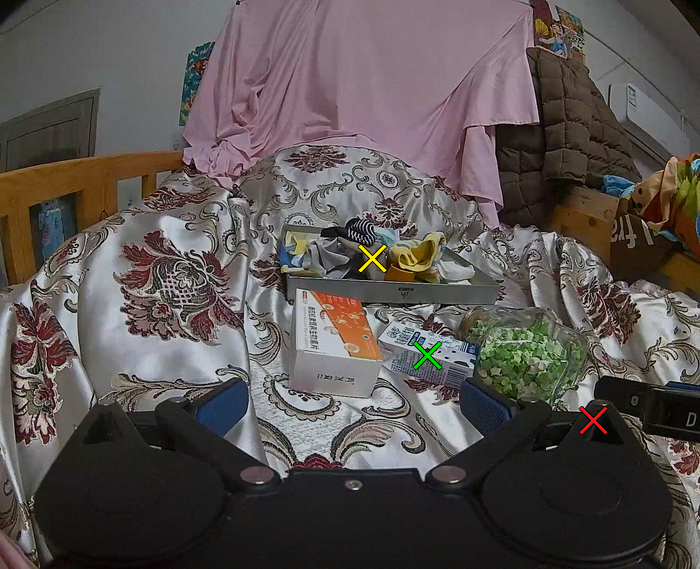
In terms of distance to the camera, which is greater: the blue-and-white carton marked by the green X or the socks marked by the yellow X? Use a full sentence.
Of the blue-and-white carton marked by the green X and the socks marked by the yellow X, the more distant from the viewpoint is the socks.
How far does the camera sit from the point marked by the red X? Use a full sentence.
The camera is separated from the point marked by the red X by 0.073 m.
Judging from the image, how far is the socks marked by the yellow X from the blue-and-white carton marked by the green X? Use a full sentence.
The Euclidean distance from the socks marked by the yellow X to the blue-and-white carton marked by the green X measures 0.193 m.
